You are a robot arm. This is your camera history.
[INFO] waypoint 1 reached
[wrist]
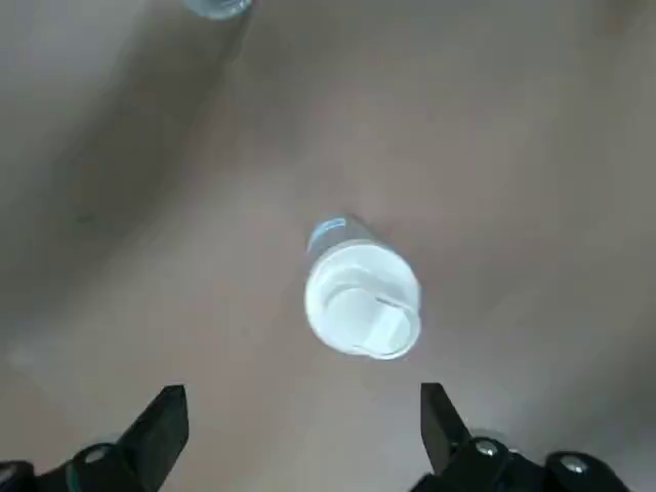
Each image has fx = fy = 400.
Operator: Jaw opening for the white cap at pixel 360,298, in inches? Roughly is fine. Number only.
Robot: 2
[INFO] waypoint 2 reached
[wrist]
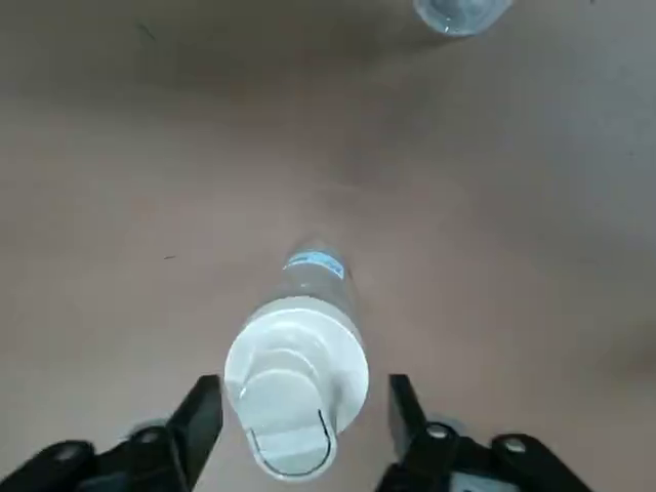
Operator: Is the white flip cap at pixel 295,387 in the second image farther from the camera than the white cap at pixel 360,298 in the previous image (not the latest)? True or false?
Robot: False.
